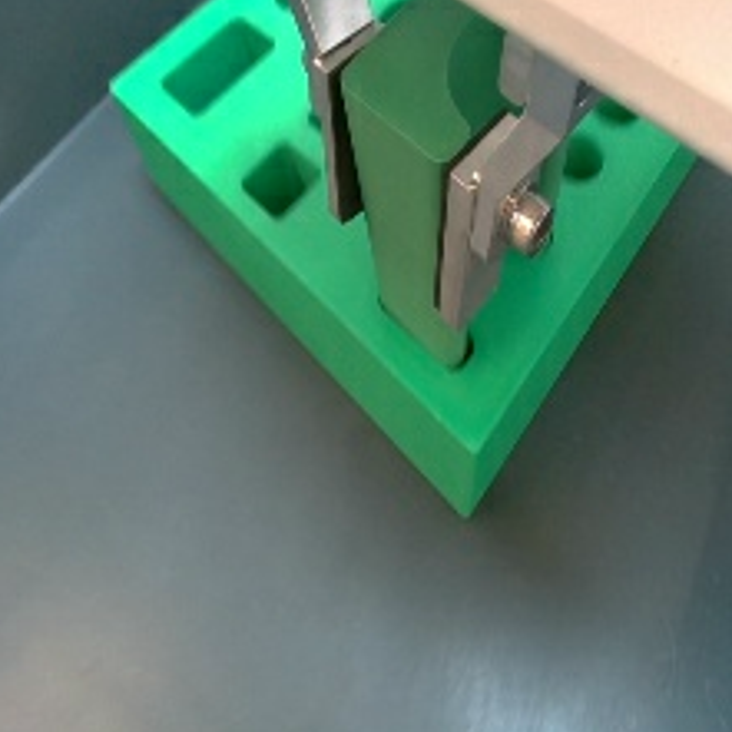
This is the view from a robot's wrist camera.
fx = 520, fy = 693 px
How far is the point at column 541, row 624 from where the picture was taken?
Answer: 18.5cm
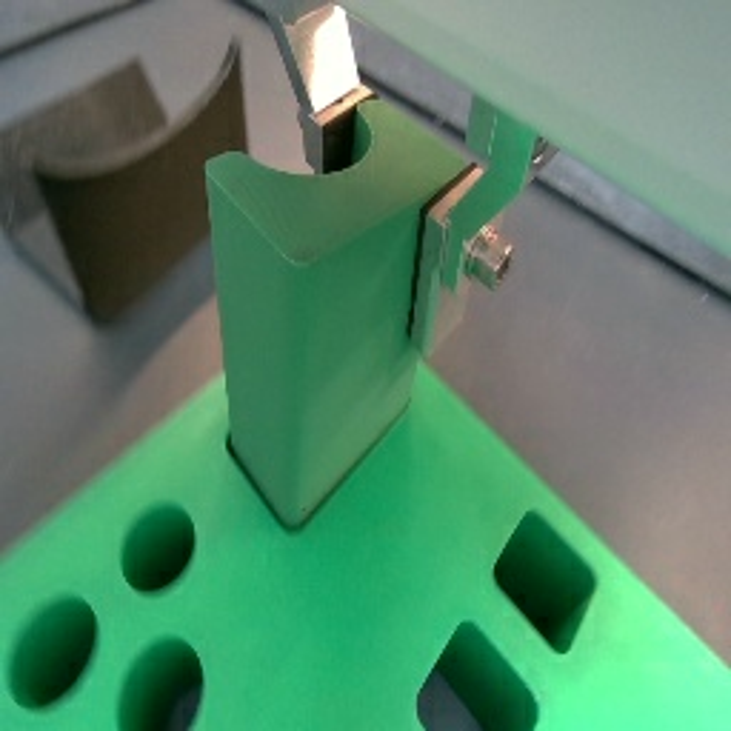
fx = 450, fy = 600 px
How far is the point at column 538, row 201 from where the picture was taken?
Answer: 32.6cm
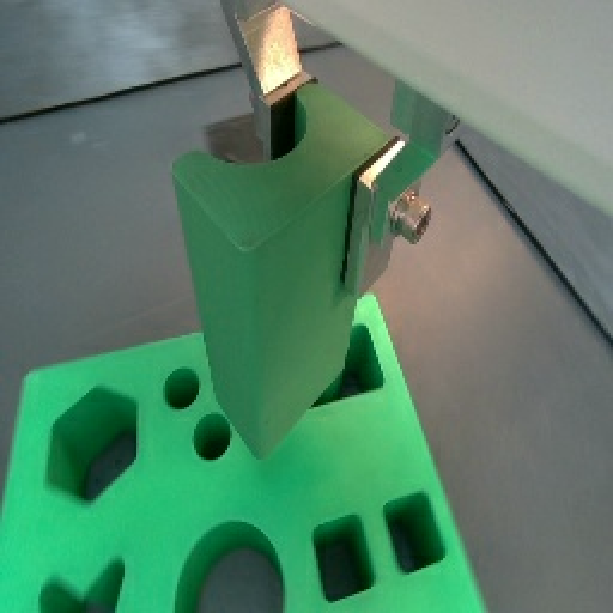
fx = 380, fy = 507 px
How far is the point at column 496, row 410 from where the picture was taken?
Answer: 28.3cm
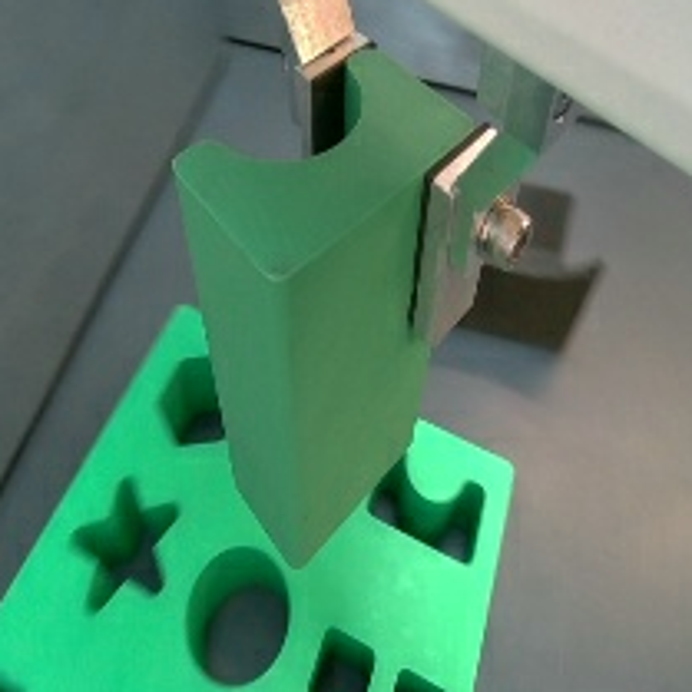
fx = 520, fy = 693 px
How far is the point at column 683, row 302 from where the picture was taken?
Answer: 43.5cm
